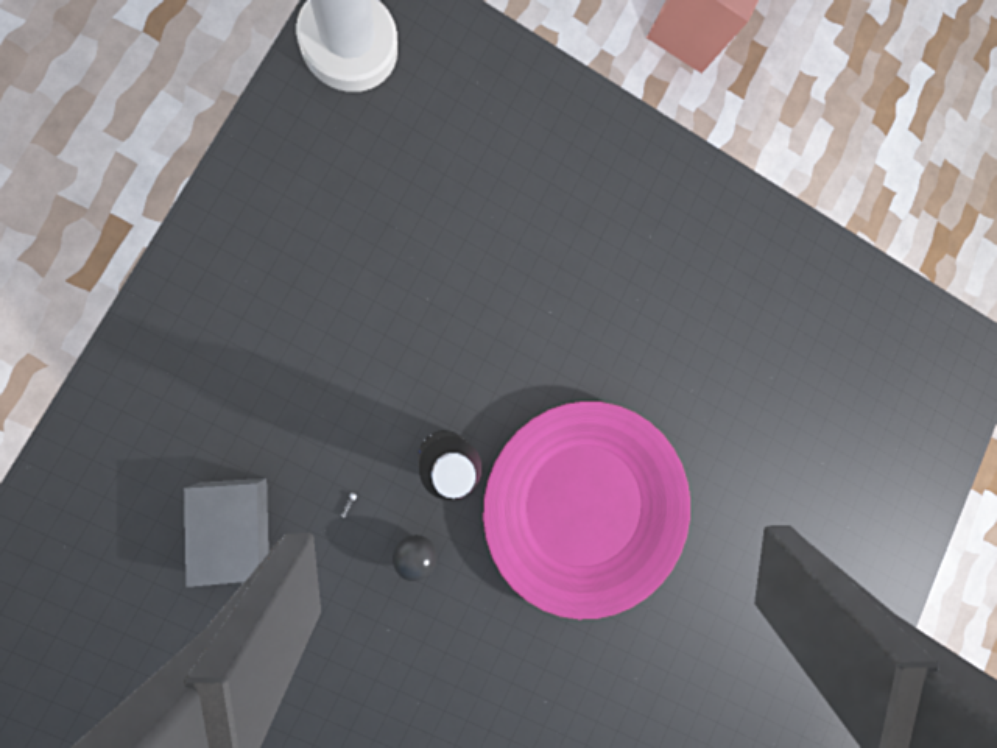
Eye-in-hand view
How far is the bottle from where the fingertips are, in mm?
273 mm
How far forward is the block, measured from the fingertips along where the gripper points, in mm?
308 mm
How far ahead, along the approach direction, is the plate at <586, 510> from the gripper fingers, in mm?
376 mm
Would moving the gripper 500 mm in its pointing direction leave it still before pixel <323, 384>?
No
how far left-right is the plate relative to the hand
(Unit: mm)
Right: 86 mm
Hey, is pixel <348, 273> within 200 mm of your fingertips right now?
No
